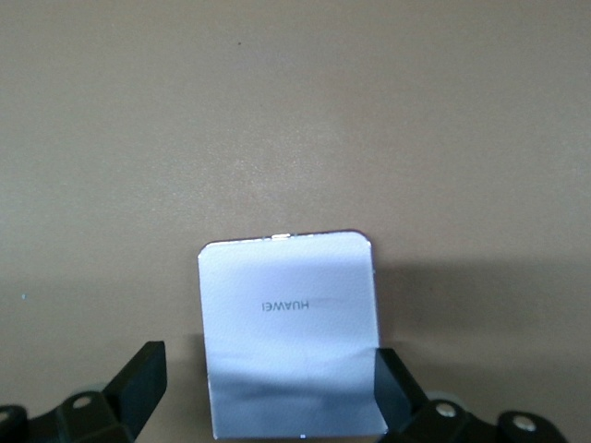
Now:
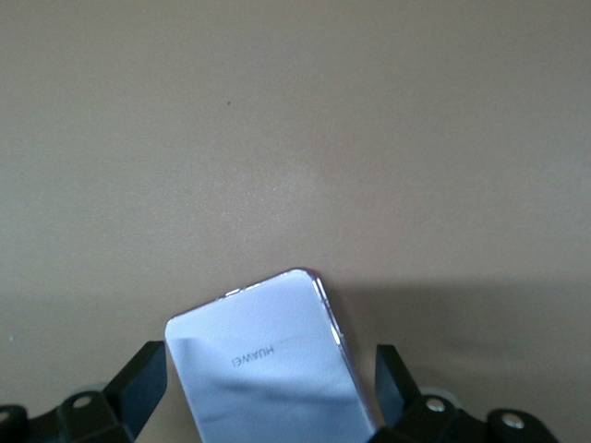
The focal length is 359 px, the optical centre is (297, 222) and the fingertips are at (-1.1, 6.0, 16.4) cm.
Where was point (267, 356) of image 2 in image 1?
[300, 310]
